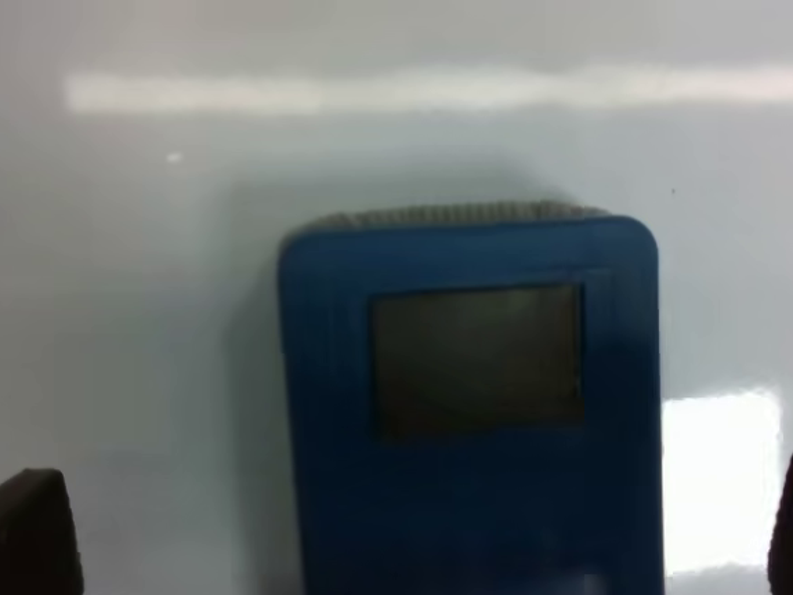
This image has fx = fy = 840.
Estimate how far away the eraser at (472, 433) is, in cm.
12.3
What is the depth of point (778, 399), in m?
0.158
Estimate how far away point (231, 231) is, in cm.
14.3
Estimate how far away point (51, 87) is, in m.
0.138
